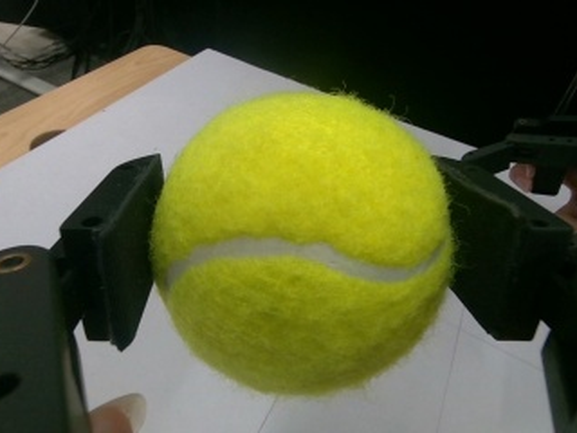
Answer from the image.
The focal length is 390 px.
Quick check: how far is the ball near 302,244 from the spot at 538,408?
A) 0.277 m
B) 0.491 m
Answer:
A) 0.277 m
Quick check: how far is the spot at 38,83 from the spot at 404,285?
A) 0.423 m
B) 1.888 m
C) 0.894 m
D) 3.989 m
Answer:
B) 1.888 m
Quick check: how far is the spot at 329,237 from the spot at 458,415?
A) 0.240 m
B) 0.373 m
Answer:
A) 0.240 m
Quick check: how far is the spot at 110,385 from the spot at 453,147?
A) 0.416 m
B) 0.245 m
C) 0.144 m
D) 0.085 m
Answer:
A) 0.416 m
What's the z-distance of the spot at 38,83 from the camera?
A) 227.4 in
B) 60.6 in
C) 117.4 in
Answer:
B) 60.6 in
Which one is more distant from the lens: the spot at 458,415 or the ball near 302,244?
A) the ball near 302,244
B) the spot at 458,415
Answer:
B) the spot at 458,415
